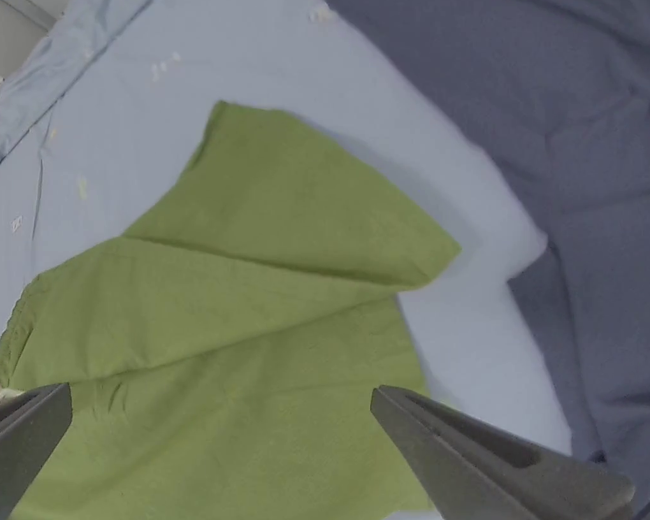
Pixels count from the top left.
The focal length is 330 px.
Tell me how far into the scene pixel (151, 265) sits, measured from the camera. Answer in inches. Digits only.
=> 9.4
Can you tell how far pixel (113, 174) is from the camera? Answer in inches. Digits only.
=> 13.0
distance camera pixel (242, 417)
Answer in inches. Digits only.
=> 8.1
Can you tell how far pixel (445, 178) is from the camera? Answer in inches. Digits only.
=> 8.4
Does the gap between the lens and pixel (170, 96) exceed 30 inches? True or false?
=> False
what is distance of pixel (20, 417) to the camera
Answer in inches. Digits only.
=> 2.0
